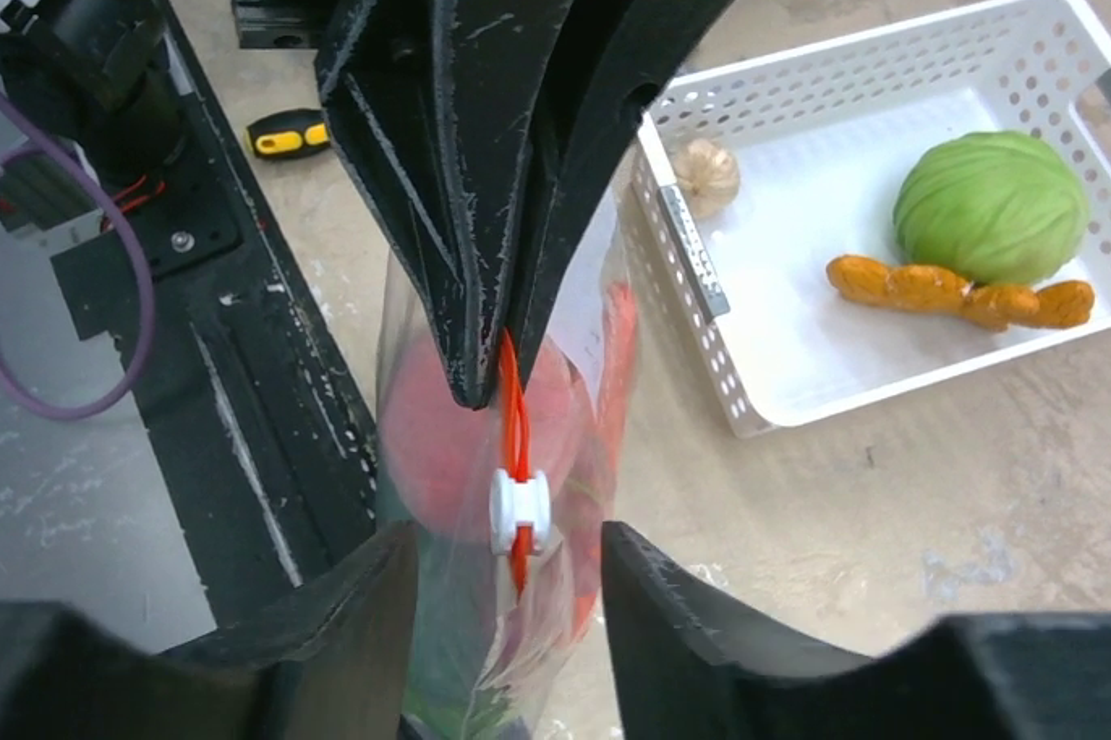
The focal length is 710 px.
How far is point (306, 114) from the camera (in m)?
0.468
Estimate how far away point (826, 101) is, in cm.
46.6
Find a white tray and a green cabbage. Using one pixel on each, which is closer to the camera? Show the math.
White tray: at (826, 112), depth ≈ 47.9 cm
Green cabbage: at (988, 214), depth ≈ 38.4 cm
Compare the depths: 38.4 < 47.9
Closer: green cabbage
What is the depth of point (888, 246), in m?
0.462
